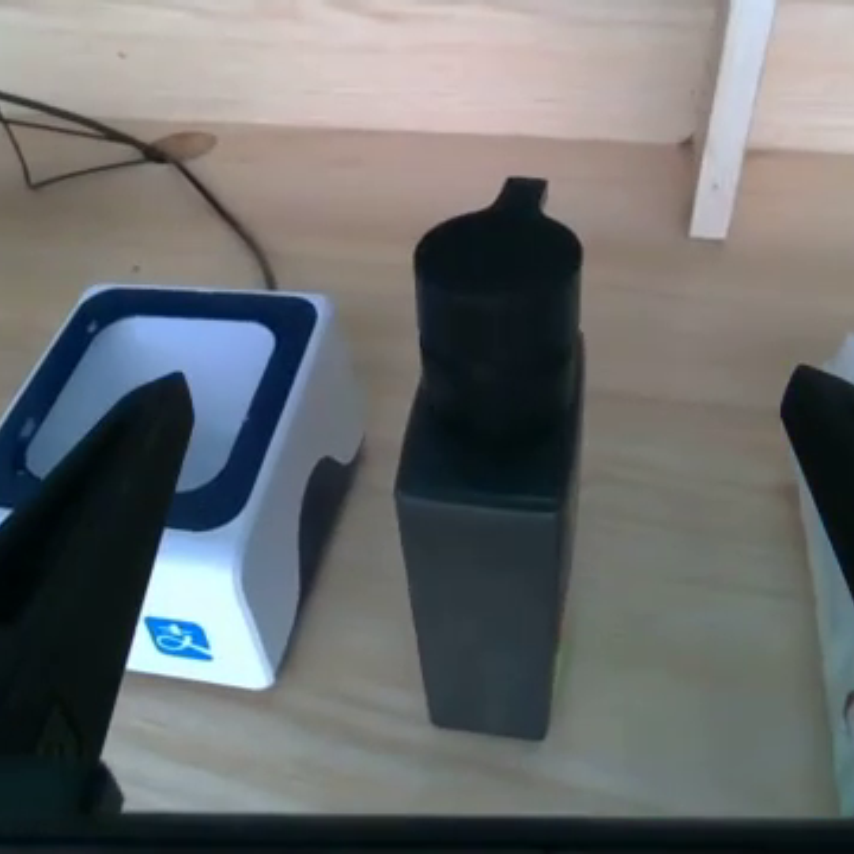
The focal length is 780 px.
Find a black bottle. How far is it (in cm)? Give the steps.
Location: (494, 423)
Opposite edges: (405, 449), (577, 462)
Size in the image = √((577 - 405)² + (462 - 449)²) = 172 px
Real size ≈ 3.2 cm
Depth = focal length × real size / size in the image = 780 × 3.2 / 172 = 14.5 cm
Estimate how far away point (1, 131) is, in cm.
52.4
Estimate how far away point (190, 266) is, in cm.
38.6
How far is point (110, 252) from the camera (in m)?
0.41
